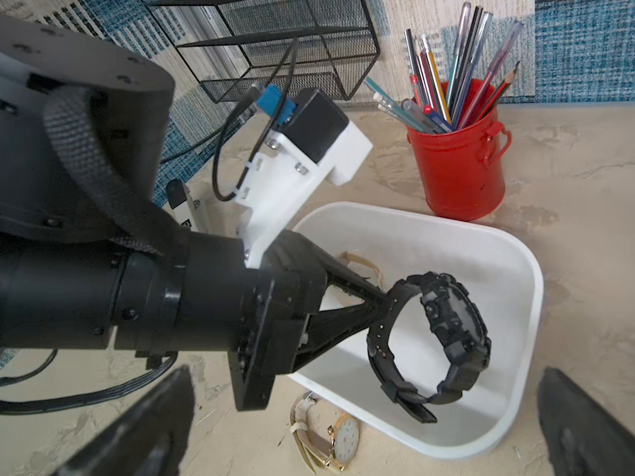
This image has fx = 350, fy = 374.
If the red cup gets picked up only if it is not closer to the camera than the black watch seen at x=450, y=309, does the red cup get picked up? Yes
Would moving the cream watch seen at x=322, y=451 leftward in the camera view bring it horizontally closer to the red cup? No
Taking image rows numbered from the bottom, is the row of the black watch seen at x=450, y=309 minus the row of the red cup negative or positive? Negative
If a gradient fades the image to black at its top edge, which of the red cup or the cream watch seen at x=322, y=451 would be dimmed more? The red cup
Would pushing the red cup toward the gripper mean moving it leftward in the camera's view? Yes
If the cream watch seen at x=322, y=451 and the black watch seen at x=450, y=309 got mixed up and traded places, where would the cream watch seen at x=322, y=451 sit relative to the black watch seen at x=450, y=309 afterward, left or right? Right
